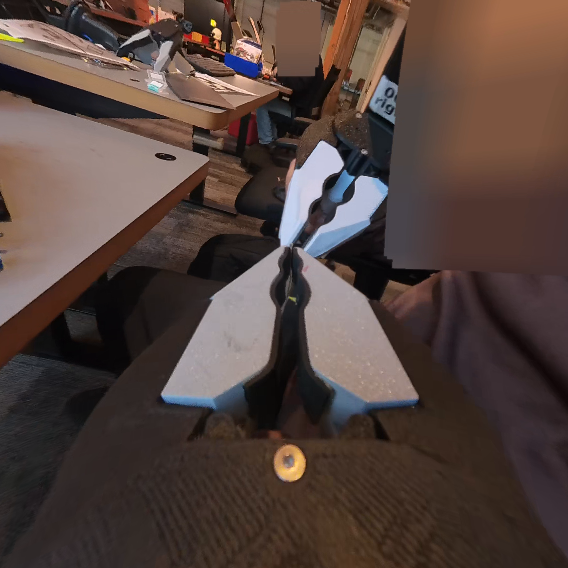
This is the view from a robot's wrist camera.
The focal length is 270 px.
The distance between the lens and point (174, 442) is 5.8 centimetres.
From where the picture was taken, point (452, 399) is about 6.4 centimetres away.
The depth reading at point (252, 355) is 7.7 centimetres.
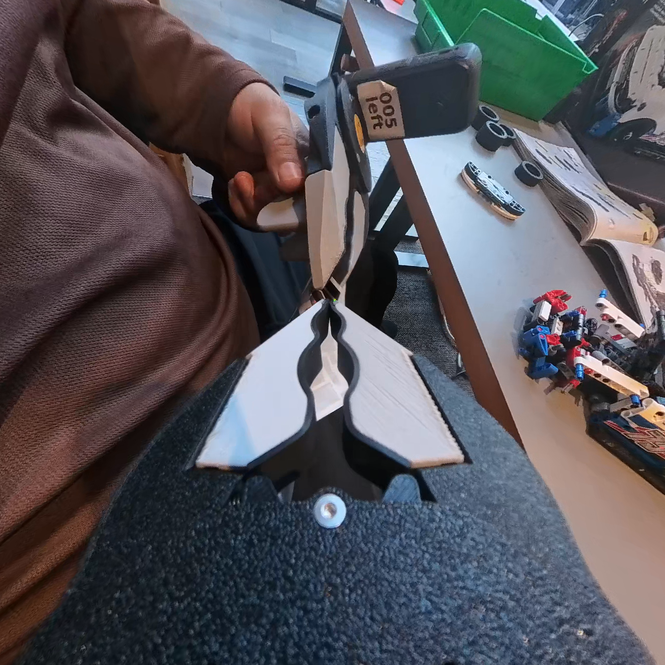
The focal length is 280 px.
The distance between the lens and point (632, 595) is 20.6 centimetres.
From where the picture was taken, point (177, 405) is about 14.0 centimetres away.
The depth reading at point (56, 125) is 12.5 centimetres.
